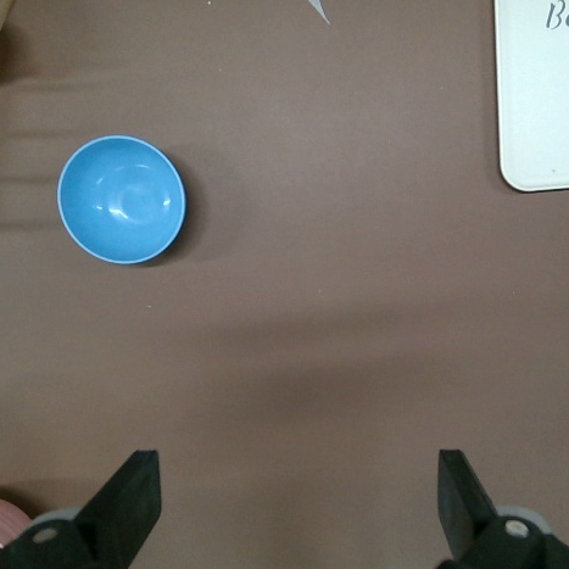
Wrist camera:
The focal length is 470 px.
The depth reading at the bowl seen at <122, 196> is 53.4 cm.
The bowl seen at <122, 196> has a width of 13.0 cm.
